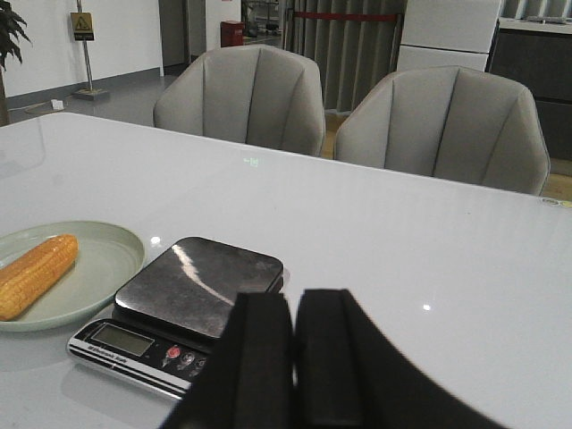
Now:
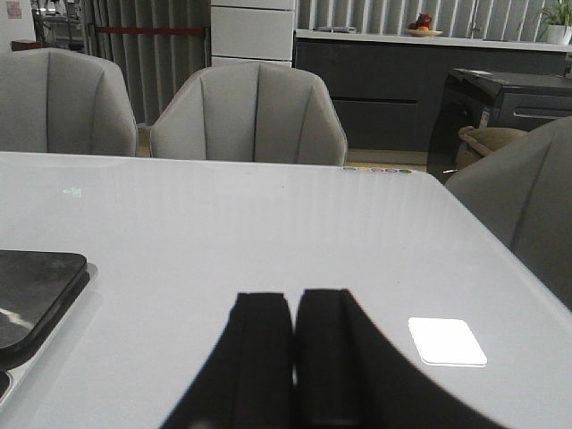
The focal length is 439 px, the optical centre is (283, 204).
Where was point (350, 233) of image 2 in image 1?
[544, 284]
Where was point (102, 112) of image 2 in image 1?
[296, 108]
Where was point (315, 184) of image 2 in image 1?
[506, 215]
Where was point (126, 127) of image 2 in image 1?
[316, 125]
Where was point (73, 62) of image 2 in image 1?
[279, 59]
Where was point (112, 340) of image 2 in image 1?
hidden
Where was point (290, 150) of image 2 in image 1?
[477, 164]
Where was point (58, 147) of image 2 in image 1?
[255, 136]
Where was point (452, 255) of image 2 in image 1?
out of view
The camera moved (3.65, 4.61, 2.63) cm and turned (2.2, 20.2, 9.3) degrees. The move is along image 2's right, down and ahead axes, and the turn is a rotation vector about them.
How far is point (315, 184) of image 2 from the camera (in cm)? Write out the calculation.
Match in image 1: (506, 215)
Lens distortion: small
With the camera's turn undone = (506, 215) rotated by (-2.2, -20.2, -9.3) degrees = (336, 209)
Shift in y = 209 - 184 = 25 px
Pixels from centre = 209 - 204 = 5 px
Depth = (focal length × move down - pixels from centre × move ahead) / shift = (439 × 4.61 - 5 × 2.63) / 25 = (2023.79 - 13.15) / 25 = 2010.64 / 25 = 80.4 cm
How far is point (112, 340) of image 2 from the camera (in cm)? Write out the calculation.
Match in image 1: hidden, so can't triangulate
Depth ≈ 38.9 cm
